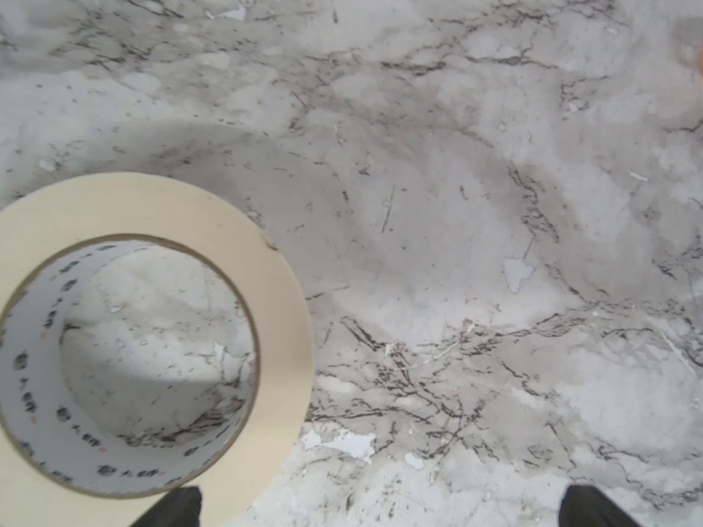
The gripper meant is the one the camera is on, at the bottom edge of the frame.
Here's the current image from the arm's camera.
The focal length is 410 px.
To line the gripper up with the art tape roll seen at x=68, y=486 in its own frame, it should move 9.4 centimeters left and 2.1 centimeters down.
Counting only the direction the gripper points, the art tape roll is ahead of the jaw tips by 2.3 centimeters.
